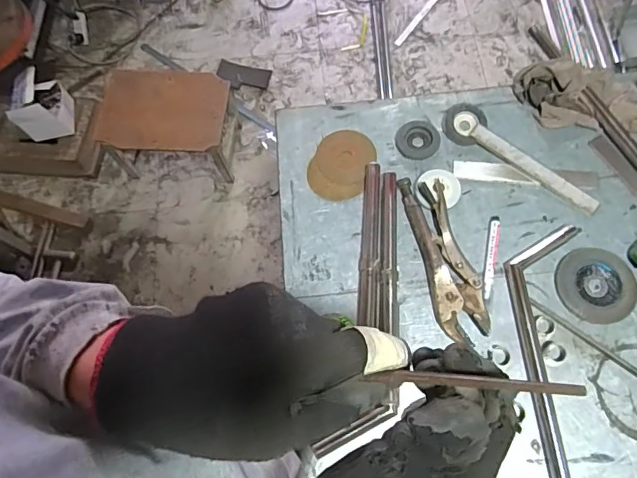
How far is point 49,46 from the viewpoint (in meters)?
2.003

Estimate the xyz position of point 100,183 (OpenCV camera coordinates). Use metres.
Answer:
(-0.774, -0.197, 1.727)

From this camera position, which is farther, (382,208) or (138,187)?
(138,187)

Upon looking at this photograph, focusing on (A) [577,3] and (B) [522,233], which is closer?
(B) [522,233]

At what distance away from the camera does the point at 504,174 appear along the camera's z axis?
0.628 metres

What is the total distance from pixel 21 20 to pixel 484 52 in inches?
61.14

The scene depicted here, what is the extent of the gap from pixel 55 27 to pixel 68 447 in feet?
7.266

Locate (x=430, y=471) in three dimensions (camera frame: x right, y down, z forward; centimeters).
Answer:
(5.8, 12.0, 23.9)

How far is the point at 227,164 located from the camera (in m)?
1.606

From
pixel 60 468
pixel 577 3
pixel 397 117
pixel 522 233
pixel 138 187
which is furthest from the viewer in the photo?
pixel 577 3

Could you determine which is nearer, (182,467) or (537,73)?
(182,467)

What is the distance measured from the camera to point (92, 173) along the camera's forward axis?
67.84 inches

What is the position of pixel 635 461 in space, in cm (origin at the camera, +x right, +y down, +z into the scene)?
(34.9, 24.4, 48.9)

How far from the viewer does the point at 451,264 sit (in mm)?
575

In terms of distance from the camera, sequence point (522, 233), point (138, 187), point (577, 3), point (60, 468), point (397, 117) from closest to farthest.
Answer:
point (60, 468) → point (522, 233) → point (397, 117) → point (138, 187) → point (577, 3)

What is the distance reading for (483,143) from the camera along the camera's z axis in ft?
2.097

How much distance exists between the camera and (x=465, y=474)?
9.45 inches

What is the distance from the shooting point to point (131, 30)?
6.537ft

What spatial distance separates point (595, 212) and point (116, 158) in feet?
5.145

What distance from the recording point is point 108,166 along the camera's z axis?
1.735m

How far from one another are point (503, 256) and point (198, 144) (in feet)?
3.647

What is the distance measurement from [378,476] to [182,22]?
2124 millimetres

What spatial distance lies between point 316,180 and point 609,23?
1846mm
